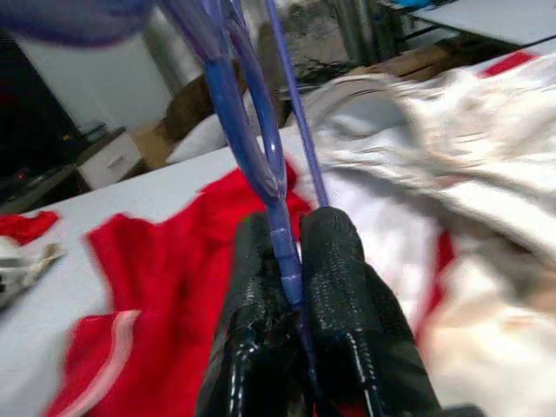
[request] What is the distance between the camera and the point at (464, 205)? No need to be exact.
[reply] 0.20 m
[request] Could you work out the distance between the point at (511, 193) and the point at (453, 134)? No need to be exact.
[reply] 0.08 m
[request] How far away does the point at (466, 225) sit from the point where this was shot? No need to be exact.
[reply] 0.21 m
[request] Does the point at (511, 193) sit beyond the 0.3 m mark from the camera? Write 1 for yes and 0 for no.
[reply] 0
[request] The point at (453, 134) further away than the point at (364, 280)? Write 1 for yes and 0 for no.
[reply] 1
